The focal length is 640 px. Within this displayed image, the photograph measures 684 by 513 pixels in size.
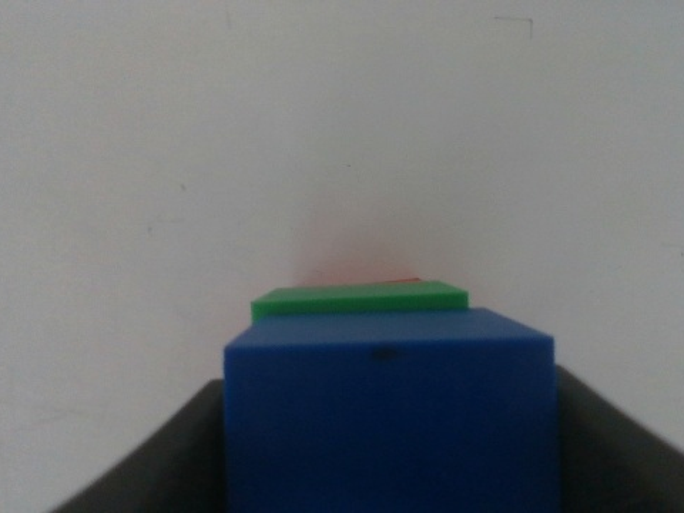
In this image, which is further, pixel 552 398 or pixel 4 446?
pixel 4 446

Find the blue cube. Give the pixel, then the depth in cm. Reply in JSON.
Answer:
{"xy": [388, 415], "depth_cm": 10.5}

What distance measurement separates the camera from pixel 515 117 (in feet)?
0.842

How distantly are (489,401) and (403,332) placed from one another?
0.077 ft

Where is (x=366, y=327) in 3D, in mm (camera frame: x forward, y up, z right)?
(140, -15, 5)

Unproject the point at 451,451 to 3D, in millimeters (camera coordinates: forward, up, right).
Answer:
(105, -32, 18)

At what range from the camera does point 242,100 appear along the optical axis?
0.816 feet

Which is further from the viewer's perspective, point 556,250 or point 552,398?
point 556,250

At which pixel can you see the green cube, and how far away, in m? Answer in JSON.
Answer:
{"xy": [361, 301], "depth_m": 0.201}

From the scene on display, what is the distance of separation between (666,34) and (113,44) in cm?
21.8

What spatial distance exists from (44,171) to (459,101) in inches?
6.32

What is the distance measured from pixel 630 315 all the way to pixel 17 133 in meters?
0.247

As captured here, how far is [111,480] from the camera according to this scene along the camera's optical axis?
3.34 inches

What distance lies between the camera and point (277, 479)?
0.105 meters

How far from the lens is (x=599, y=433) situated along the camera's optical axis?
8.9 centimetres

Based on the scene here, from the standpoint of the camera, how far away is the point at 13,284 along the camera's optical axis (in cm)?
25.0

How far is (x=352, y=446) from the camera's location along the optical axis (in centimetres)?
10.5

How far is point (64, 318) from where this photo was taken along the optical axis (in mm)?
250
